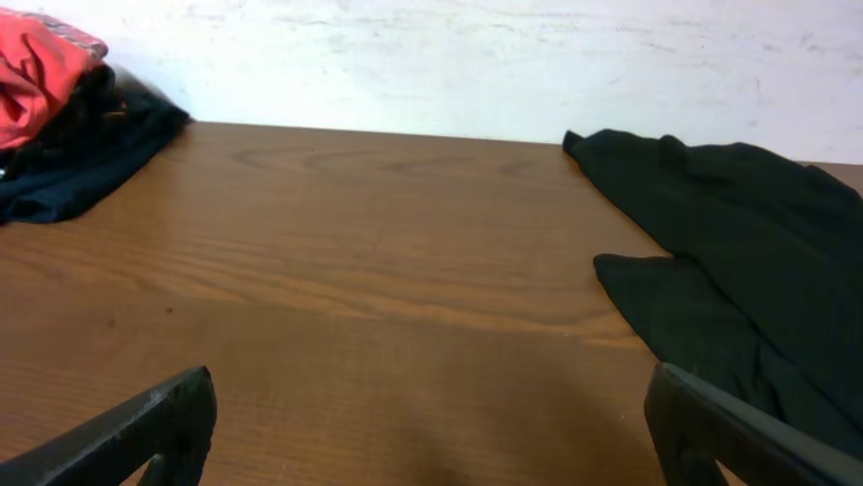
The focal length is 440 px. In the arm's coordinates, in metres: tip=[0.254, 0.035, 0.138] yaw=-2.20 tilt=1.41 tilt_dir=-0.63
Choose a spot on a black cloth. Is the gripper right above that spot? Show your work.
Black cloth: pixel (742, 309)
Where the gripper would land: below the picture
Gap right in the picture ≈ 0.232 m
Gap up in the picture ≈ 0.183 m
Picture right, in the arm's axes = (cos(yaw), sin(yaw)) = (cos(-2.20), sin(-2.20)) = (-0.589, -0.808)
Picture up, in the arm's axes = (-sin(yaw), cos(yaw)) = (0.808, -0.589)
Move = gap right × picture right + gap up × picture up = 0.232 × (-0.589, -0.808) + 0.183 × (0.808, -0.589) = (0.011, -0.295) m
Target = tip + move = (0.254, 0.035) + (0.011, -0.295) = (0.265, -0.260) m
Length of the move = √(0.011² + (-0.295)²) = 0.295 m
Lined up (within 0.02 m)? 0.295 ≥ 0.02, so no
